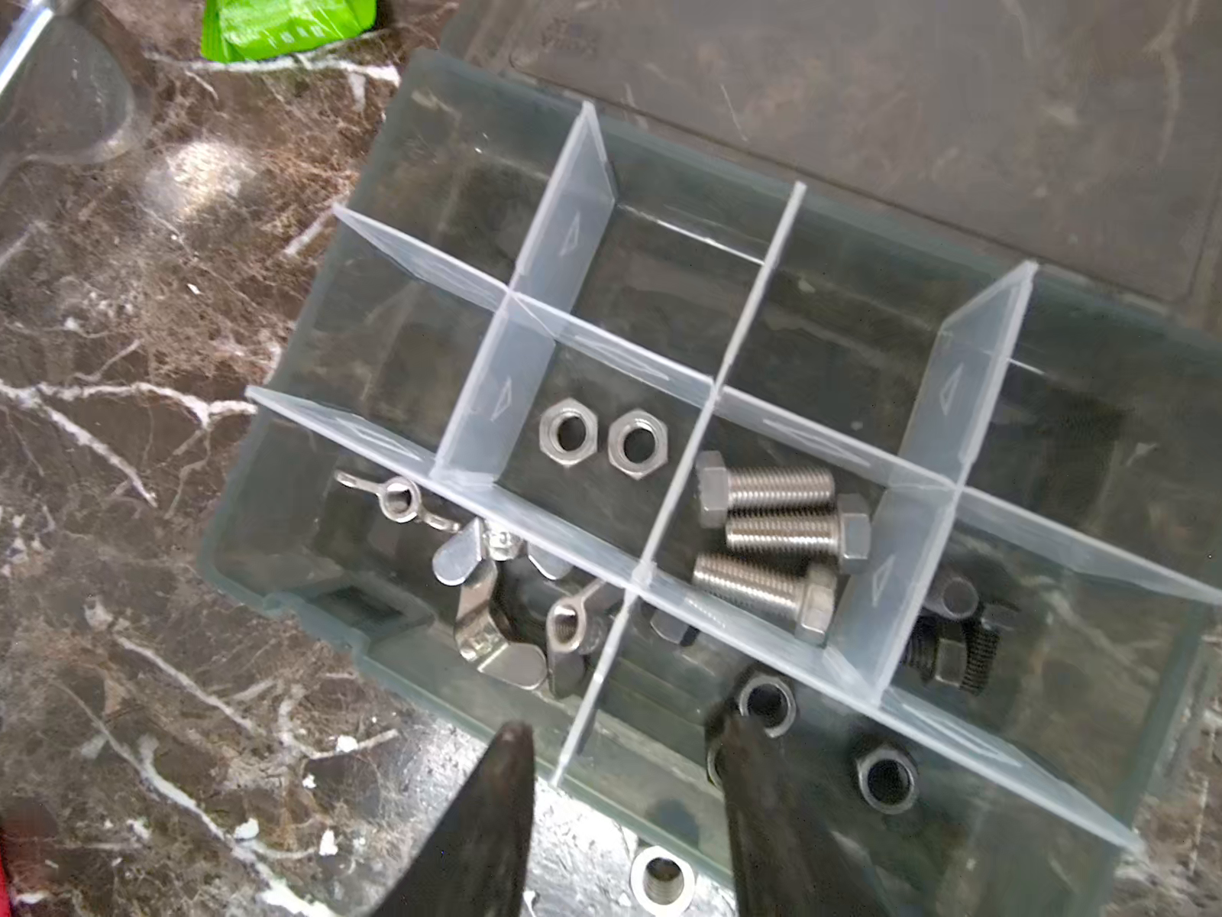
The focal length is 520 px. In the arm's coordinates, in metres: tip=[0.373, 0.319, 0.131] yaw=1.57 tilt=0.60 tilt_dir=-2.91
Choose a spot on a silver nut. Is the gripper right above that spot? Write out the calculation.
Silver nut: pixel (638, 425)
Going straight down, the gripper lands at: (667, 632)
Offset right in the picture ≈ -0.011 m
Offset up in the picture ≈ 0.074 m
Picture right, in the arm's axes = (cos(yaw), sin(yaw)) = (cos(1.57), sin(1.57)) = (0.001, 1.000)
Picture up, in the arm's axes = (-sin(yaw), cos(yaw)) = (-1.000, 0.001)
Move = offset right · picture right + offset up · picture up = -0.011 · (0.001, 1.000) + 0.074 · (-1.000, 0.001) = (-0.074, -0.011) m
Target = tip + move = (0.373, 0.319) + (-0.074, -0.011) = (0.299, 0.308) m
Length of the move = √((-0.074)² + (-0.011)²) = 0.075 m
Lined up (within 0.02 m)? 0.075 ≥ 0.02, so no
